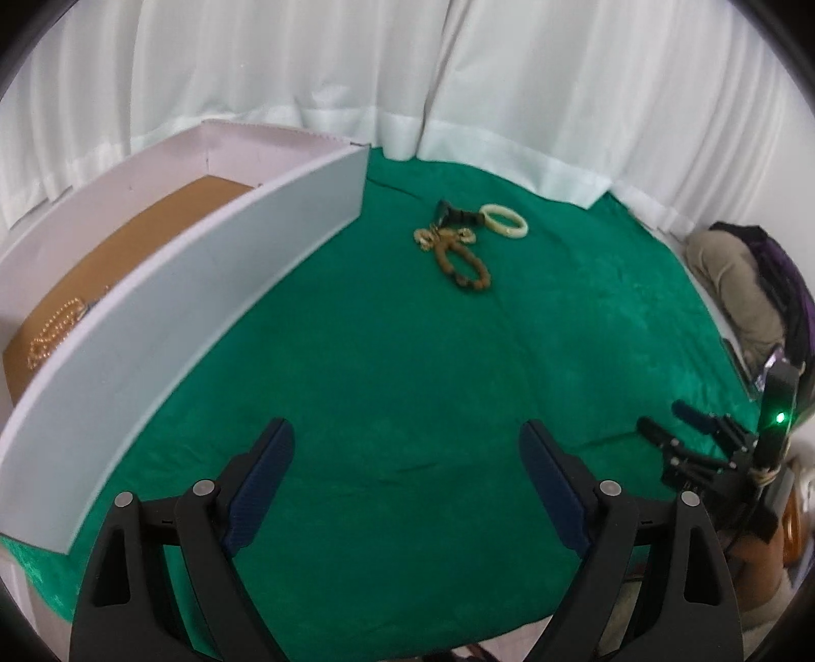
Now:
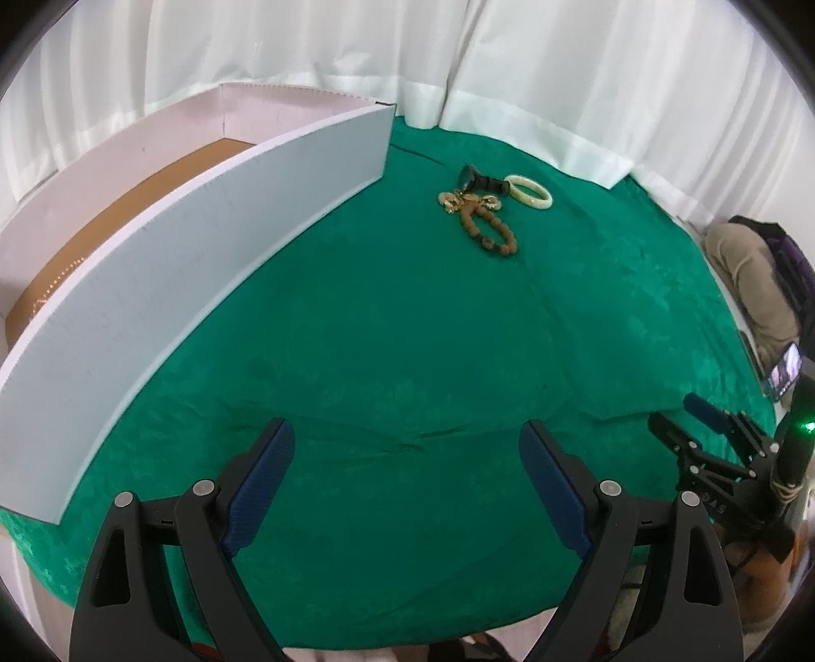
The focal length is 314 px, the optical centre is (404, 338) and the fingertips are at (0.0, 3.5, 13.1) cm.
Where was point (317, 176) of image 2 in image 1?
[296, 224]
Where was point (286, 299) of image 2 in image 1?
[271, 345]
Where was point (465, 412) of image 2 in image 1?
[440, 447]
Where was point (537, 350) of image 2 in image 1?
[510, 384]
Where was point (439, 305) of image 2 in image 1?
[414, 346]
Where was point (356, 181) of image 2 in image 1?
[335, 221]
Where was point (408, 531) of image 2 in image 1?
[389, 557]
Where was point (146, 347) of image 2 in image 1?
[144, 394]
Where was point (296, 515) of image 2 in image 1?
[286, 544]
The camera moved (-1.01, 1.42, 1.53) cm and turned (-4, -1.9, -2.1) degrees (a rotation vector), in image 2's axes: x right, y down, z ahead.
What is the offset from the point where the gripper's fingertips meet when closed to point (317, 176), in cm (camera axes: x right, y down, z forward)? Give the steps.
In image 1: (296, 224)
Lens distortion: too large to triangulate
Depth by eye ≈ 23.3 cm
Right of the camera ≈ -7.4 cm
Down from the camera ≈ -13.7 cm
Offset = (right, down, depth) - fingertips = (-7.4, -13.7, 23.3) - (0.0, 3.5, 13.1) = (-7.4, -17.2, 10.2) cm
Would the fingertips close on that exact spot? no
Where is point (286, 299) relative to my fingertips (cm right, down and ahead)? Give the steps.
In image 1: (271, 345)
Lens distortion: too large to triangulate
Depth by eye ≈ 21.6 cm
Right of the camera ≈ -8.6 cm
Down from the camera ≈ -2.9 cm
Offset = (right, down, depth) - fingertips = (-8.6, -2.9, 21.6) - (0.0, 3.5, 13.1) = (-8.6, -6.4, 8.5) cm
Would the fingertips close on that exact spot? no
